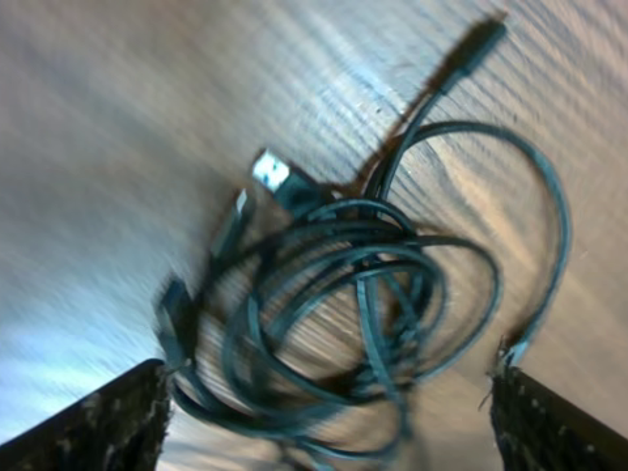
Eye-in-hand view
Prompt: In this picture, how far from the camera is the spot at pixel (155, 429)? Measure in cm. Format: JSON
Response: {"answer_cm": 9.4}

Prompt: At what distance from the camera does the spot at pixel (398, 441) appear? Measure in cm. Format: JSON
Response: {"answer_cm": 23.9}

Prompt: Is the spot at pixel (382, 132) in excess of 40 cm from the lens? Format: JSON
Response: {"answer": false}

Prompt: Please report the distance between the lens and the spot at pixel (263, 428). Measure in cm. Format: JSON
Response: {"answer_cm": 21.3}

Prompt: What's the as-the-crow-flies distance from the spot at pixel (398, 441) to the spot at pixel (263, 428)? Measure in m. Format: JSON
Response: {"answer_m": 0.081}

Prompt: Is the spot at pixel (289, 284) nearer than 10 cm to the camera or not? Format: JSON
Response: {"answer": false}

